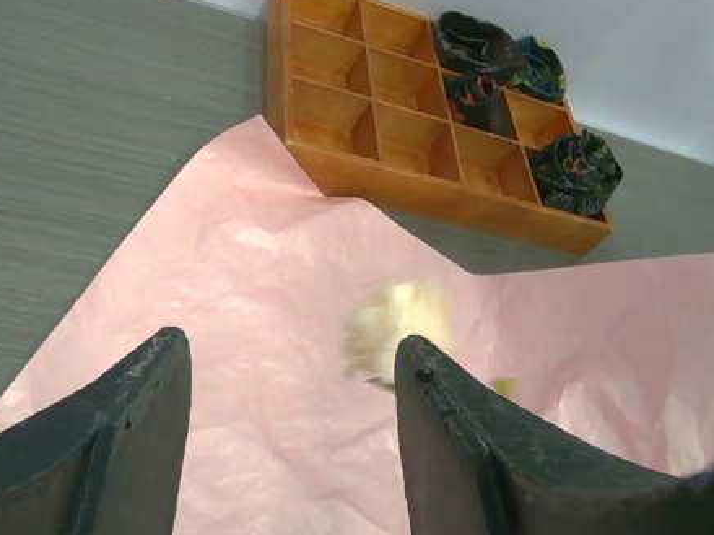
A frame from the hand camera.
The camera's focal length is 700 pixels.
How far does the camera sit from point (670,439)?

about 47 cm

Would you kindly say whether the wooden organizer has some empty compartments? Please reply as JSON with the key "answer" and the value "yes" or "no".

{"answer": "yes"}

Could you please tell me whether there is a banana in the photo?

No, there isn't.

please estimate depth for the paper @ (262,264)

about 54 cm

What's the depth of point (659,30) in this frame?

about 83 cm

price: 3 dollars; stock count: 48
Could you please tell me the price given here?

3 dollars

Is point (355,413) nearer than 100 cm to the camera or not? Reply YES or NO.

YES

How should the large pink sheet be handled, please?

Grip it gently by an edge and lift it slowly so that it doesn't tear.

